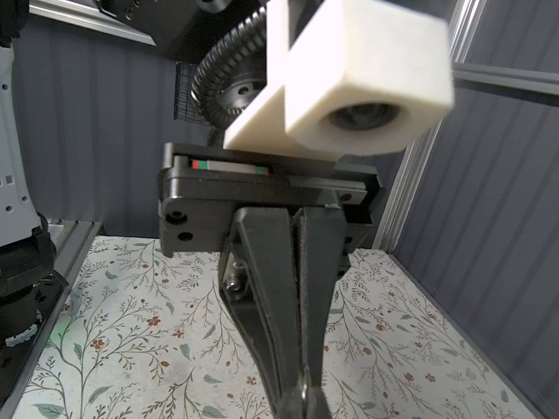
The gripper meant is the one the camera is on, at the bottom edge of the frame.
jaw tips to the floral table cover near column 143, row 414 forward along the gripper's pointing direction - 18.2 centimeters
required vertical fingertip shift to the floral table cover near column 143, row 414, wrist frame - down 27.0 centimeters
required lateral move for the floral table cover near column 143, row 414 - left
